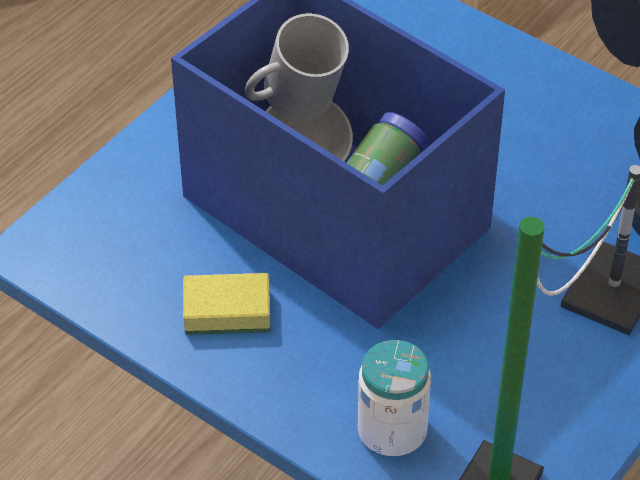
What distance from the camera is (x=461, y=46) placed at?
225.0cm

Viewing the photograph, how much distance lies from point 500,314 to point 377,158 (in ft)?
0.728

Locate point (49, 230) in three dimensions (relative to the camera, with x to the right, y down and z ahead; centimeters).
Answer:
(-31.1, -1.1, 204.6)

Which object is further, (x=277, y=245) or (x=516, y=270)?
(x=277, y=245)

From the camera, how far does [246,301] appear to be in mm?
1935

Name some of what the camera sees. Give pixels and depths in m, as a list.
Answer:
- mug (306, 53): 2.021 m
- sponge (226, 304): 1.932 m

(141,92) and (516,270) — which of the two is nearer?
(516,270)

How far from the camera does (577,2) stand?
11.763 ft

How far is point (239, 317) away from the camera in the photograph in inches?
75.75

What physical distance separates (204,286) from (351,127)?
0.296m

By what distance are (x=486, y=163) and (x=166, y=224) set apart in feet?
1.250

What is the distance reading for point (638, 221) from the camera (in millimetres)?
2023

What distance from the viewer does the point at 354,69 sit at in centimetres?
203.8

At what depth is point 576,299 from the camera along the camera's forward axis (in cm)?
195.7

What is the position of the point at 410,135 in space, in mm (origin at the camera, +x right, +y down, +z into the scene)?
(99, -114, 1938)

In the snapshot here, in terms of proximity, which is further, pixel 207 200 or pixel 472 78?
pixel 207 200

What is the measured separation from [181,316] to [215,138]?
0.200m

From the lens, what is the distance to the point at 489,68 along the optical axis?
222.3 centimetres
